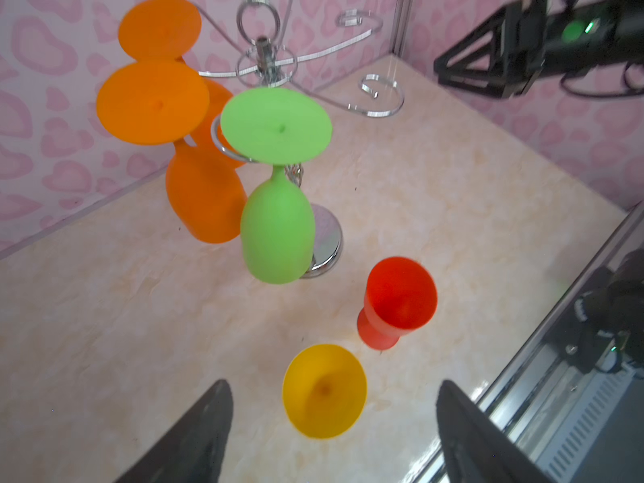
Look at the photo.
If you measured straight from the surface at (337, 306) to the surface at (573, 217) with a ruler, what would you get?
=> around 0.52 m
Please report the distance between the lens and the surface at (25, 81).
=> around 0.43 m
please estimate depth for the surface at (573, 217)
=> around 0.54 m
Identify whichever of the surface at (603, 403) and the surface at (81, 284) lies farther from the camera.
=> the surface at (81, 284)
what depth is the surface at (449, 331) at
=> around 0.45 m
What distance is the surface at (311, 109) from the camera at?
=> around 0.20 m
